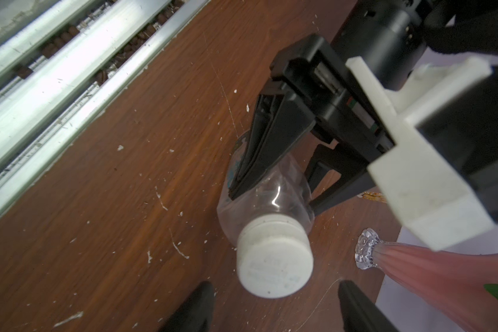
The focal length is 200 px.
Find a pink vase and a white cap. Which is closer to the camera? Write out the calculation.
Pink vase: pixel (444, 277), depth ≈ 32.8 cm
White cap: pixel (275, 259), depth ≈ 10.0 cm
Comparison: 10.0 < 32.8
Answer: white cap
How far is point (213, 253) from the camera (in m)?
0.253
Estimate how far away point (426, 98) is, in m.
0.074
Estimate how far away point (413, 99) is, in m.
0.084
